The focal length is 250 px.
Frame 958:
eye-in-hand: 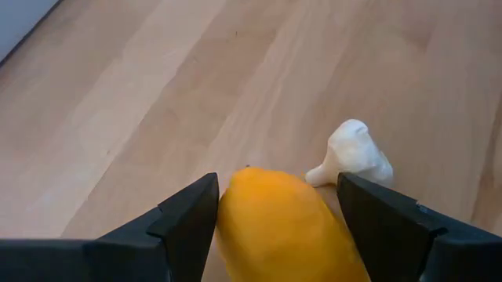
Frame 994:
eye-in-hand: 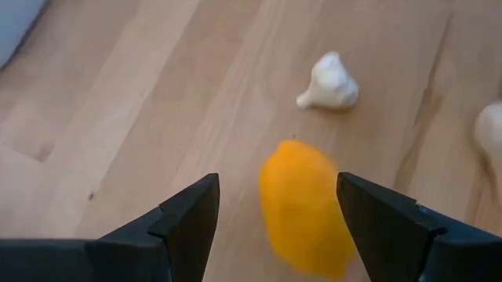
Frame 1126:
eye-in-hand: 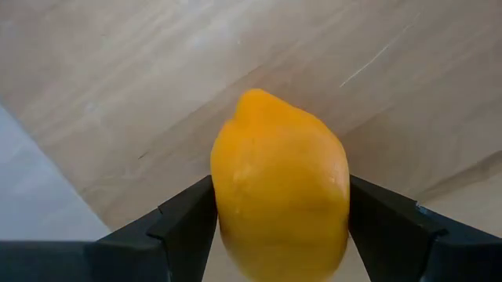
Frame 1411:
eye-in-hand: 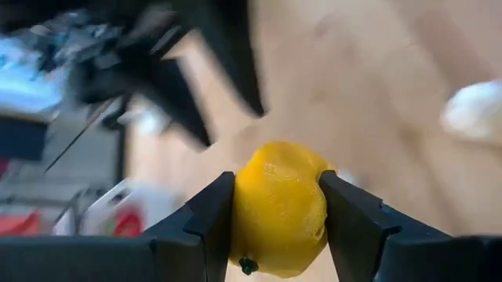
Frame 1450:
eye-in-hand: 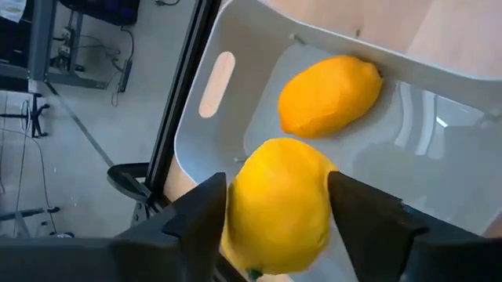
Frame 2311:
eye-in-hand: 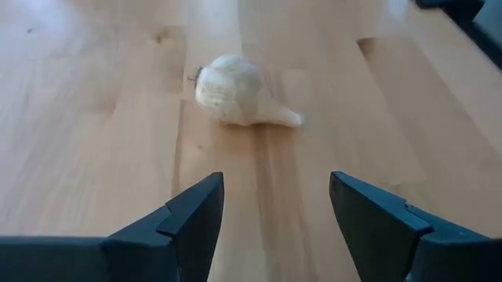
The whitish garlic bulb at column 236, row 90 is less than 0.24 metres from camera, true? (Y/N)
Y

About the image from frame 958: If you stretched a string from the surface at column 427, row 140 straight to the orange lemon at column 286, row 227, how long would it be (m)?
0.096 metres

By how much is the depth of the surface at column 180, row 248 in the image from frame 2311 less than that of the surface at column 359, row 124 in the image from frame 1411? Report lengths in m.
0.180 metres

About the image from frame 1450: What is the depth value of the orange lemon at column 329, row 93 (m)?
0.170 metres

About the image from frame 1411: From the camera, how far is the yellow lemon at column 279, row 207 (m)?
0.084 metres

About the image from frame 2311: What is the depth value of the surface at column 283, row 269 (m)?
0.115 metres

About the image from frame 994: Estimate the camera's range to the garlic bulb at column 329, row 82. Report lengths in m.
0.157 metres

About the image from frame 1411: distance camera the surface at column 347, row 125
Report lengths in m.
0.250 metres

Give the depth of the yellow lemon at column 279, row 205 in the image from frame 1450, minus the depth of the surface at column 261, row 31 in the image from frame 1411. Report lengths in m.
-0.278 metres

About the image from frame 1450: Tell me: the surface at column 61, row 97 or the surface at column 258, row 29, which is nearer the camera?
the surface at column 258, row 29

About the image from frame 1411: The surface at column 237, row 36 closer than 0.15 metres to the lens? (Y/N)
Y

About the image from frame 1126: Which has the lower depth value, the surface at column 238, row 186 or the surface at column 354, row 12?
the surface at column 238, row 186

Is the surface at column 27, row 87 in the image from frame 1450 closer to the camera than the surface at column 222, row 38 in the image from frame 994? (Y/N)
N

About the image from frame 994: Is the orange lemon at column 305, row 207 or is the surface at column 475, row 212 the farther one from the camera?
the surface at column 475, row 212

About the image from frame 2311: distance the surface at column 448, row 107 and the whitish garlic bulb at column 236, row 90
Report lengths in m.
0.139 metres

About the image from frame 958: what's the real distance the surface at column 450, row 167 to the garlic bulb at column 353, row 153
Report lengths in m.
0.060 metres

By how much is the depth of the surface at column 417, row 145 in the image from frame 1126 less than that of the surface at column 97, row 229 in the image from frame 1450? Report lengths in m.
2.563 metres

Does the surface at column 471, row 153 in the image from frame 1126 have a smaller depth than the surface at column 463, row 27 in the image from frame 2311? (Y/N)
Y

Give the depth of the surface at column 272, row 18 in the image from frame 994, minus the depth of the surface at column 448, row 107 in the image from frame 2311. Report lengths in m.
0.038 metres

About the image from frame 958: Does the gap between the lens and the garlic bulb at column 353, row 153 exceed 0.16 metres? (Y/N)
N

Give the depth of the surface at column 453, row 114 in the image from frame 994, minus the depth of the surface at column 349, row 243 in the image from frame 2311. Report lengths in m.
0.090 metres

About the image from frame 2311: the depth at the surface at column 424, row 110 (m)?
0.164 metres

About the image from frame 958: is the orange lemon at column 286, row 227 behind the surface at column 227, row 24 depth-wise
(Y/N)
N

